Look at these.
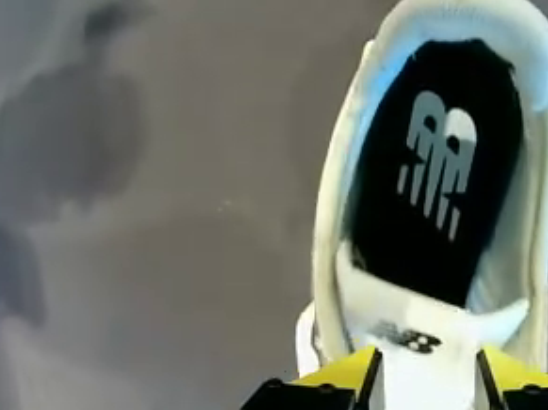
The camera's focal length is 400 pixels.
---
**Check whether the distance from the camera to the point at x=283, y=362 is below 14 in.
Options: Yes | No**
Yes

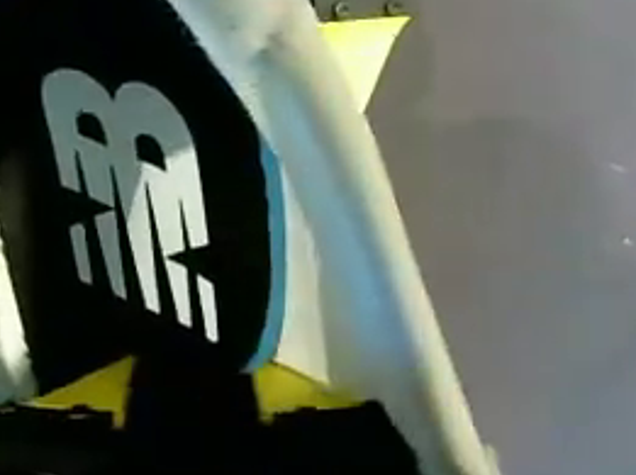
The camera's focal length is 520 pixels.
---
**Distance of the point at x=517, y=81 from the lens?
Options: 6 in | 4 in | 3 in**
6 in

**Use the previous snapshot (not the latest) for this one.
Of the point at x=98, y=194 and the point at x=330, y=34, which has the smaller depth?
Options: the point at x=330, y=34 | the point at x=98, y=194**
the point at x=330, y=34

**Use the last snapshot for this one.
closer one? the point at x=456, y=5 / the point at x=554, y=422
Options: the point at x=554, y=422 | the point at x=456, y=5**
the point at x=456, y=5

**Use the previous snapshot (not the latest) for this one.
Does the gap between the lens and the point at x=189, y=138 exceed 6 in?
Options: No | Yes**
Yes

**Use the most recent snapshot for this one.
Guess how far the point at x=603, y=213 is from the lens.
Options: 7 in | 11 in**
7 in

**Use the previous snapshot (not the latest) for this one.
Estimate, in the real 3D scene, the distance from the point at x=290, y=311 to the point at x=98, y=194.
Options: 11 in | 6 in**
6 in

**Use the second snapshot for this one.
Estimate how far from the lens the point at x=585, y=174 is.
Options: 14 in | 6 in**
6 in

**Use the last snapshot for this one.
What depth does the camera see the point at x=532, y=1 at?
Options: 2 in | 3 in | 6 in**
6 in

